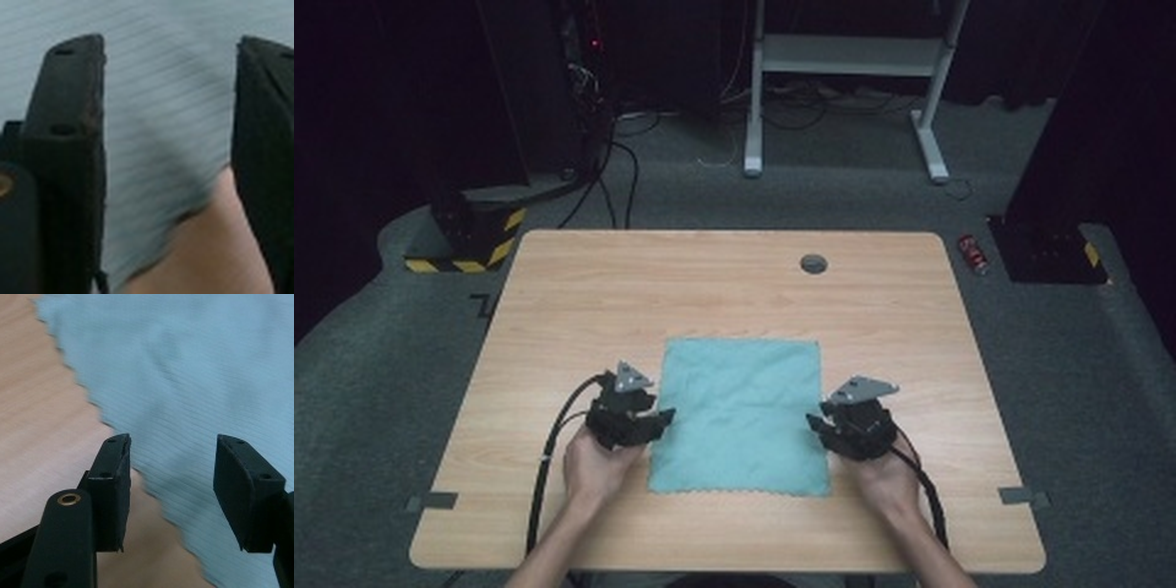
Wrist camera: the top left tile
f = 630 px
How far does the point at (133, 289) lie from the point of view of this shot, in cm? 11.4 centimeters
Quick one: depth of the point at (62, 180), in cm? 7.4 centimeters
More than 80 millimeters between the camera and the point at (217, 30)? Yes
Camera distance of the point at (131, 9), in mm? 134 millimeters
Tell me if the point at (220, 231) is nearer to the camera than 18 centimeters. Yes
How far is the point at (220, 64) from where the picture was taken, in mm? 131 millimeters
